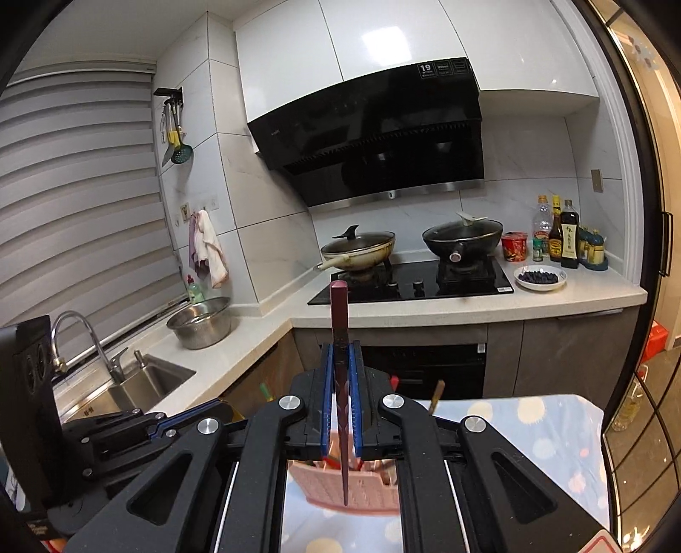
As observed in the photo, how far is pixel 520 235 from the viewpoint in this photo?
3.126 feet

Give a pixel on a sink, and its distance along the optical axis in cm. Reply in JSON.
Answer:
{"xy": [140, 383], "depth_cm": 73.5}

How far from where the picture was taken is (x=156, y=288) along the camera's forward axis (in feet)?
3.314

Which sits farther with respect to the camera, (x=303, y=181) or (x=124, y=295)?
(x=303, y=181)

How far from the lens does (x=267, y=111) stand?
88.6 centimetres

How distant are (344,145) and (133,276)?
1056mm

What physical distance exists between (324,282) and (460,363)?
73.3cm

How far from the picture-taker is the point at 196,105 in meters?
0.781

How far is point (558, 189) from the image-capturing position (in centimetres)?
88.3

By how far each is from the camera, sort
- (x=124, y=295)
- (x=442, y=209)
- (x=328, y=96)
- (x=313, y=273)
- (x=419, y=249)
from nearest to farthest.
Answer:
(x=328, y=96) → (x=124, y=295) → (x=442, y=209) → (x=419, y=249) → (x=313, y=273)

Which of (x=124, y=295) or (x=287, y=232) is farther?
(x=287, y=232)

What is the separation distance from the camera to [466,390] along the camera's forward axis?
2.647 feet

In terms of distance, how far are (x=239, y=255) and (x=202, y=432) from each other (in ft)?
3.194

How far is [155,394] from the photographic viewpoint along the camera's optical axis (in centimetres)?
77.8

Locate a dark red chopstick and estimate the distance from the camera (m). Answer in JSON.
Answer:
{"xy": [340, 340], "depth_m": 0.116}

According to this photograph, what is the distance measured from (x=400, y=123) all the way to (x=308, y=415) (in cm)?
96.6

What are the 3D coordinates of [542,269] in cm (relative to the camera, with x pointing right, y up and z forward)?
(71.4, 6.1, 74.3)

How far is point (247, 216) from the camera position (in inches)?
38.27

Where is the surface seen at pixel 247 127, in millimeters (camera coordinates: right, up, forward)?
(-415, 696, 957)

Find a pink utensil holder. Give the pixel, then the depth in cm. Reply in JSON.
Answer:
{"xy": [332, 489], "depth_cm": 27.4}
